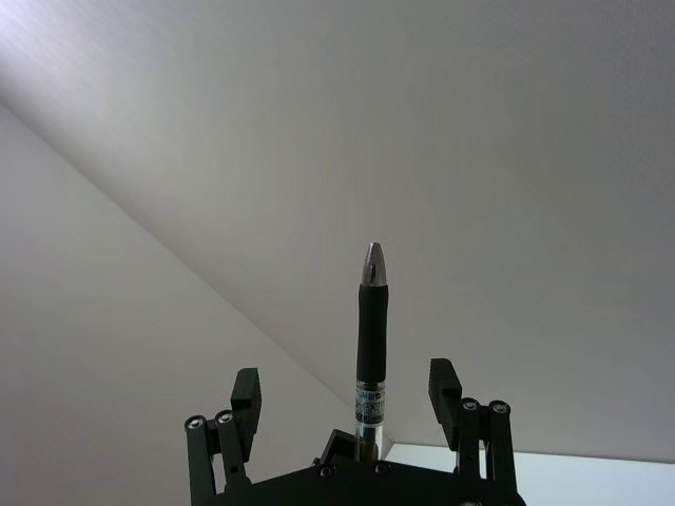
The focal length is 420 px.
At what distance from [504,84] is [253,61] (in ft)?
0.575

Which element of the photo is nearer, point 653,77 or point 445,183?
point 653,77

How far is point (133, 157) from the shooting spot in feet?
1.927

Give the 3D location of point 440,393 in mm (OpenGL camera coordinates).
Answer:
(40, -53, -156)

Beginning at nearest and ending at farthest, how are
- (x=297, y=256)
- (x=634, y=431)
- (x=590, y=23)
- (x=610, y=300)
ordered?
1. (x=590, y=23)
2. (x=610, y=300)
3. (x=634, y=431)
4. (x=297, y=256)

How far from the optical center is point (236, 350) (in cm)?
81.6

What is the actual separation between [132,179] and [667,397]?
708mm

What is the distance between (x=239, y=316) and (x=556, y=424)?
0.589 meters

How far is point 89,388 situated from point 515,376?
0.703 m

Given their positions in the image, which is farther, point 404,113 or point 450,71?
point 404,113

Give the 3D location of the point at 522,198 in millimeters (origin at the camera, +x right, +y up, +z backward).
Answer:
(113, 33, -249)

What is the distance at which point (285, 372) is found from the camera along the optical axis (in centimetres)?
82.9

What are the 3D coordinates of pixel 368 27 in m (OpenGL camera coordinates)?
(0.018, 0.121, -0.222)

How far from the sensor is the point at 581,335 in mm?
310

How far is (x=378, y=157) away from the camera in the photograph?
293 mm

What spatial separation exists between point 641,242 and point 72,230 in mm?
885

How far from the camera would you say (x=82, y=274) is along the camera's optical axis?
2.559 ft

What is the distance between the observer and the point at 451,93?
0.733 feet

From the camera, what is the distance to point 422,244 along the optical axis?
0.339 metres

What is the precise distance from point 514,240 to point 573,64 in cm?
12.4

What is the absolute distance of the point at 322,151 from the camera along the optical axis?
0.323 m

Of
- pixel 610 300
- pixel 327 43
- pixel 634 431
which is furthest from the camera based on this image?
pixel 634 431
